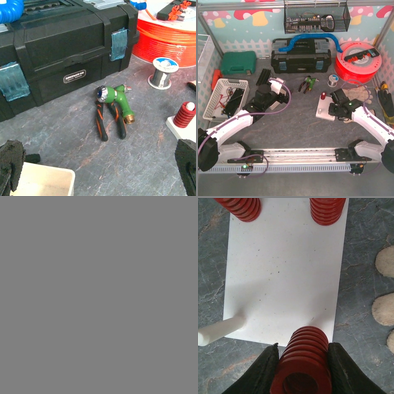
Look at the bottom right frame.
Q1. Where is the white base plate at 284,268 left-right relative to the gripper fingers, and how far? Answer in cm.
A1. Left: 1.7 cm.

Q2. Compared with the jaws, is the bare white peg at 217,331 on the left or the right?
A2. Left.

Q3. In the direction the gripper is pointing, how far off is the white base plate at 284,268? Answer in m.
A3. 0.097 m.

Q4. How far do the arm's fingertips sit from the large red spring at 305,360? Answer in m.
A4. 0.019 m.

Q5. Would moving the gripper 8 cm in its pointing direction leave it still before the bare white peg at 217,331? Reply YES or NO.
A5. NO.

